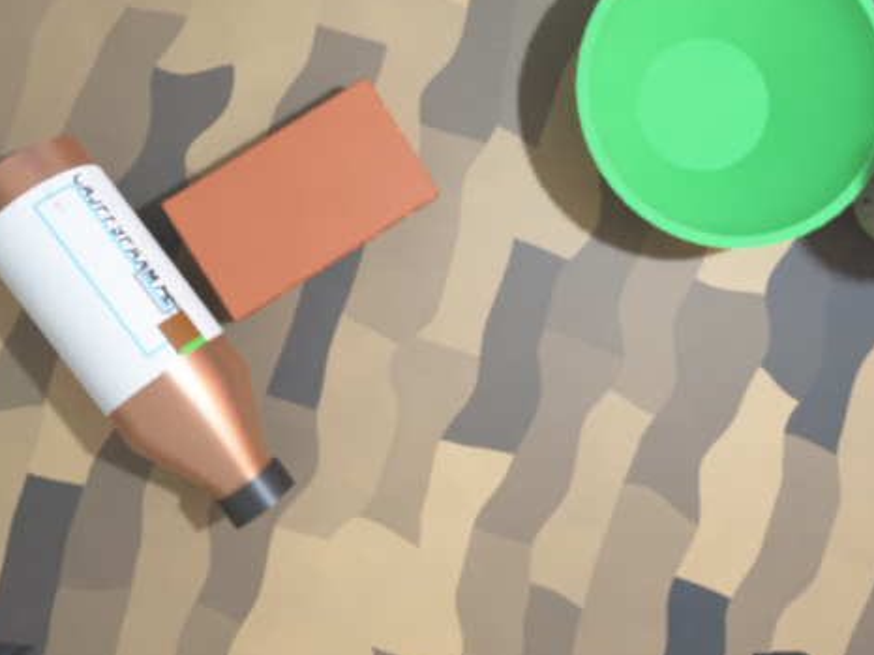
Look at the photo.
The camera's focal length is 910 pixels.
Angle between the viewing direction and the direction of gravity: 5°
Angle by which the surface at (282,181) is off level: 0°
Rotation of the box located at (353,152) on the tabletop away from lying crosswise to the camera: 32°
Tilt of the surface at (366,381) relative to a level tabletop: 0°
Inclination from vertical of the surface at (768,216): 34°
